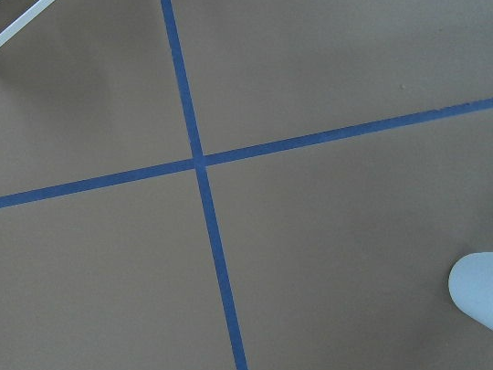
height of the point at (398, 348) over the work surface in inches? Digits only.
0.0
